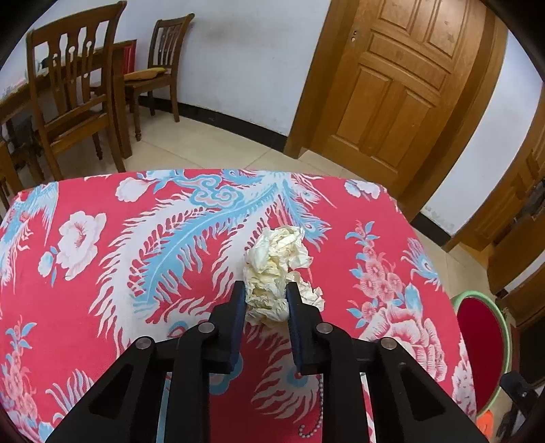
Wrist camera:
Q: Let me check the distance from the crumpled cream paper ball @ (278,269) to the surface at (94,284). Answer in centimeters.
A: Estimated: 13.8 cm.
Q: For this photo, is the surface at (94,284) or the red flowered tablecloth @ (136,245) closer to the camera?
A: The surface at (94,284) is closer.
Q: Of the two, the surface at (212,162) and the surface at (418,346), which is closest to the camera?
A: That's the surface at (418,346).
